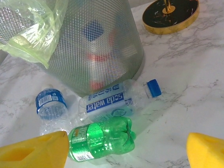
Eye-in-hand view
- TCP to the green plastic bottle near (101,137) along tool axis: 0.121 meters.
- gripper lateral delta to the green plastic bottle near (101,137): 0.043 meters to the left.
